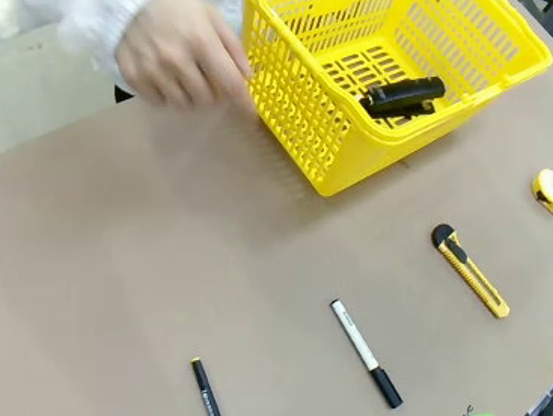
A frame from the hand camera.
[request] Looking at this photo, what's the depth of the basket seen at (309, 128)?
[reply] The camera is 22.9 in from the basket seen at (309, 128).
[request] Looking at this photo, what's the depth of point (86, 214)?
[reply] The camera is 22.5 in from point (86, 214).
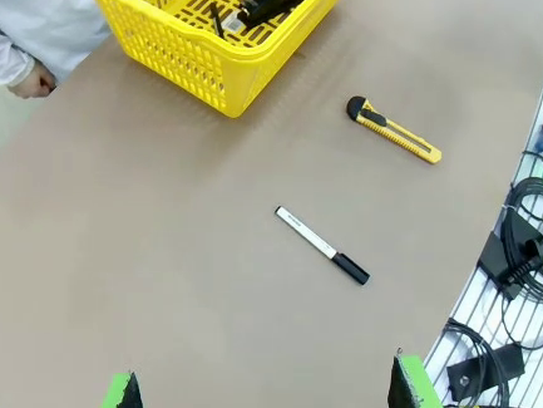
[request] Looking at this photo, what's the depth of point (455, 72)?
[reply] The camera is 25.9 in from point (455, 72).
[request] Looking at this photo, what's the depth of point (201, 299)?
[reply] The camera is 19.7 in from point (201, 299).
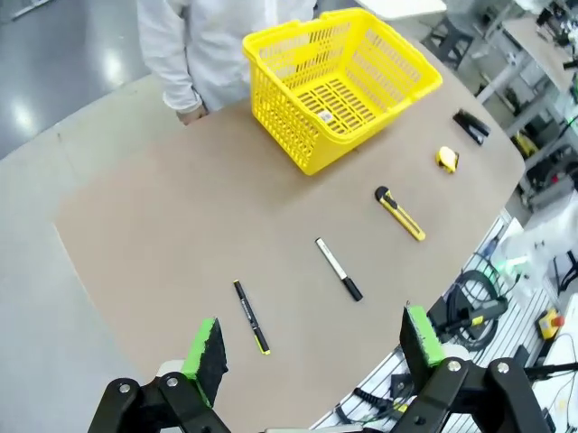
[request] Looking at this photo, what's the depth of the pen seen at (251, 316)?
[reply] The camera is 20.5 in from the pen seen at (251, 316).
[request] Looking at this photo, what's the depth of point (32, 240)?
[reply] The camera is 47.3 in from point (32, 240).
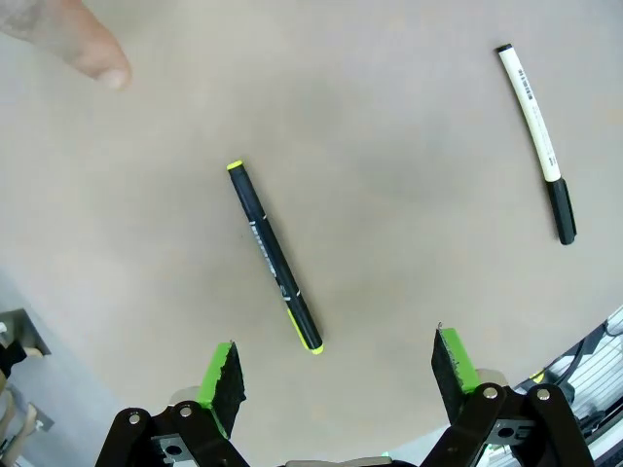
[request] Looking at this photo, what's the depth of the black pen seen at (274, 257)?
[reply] The camera is 8.0 in from the black pen seen at (274, 257).
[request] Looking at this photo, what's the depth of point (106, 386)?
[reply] The camera is 10.3 in from point (106, 386).
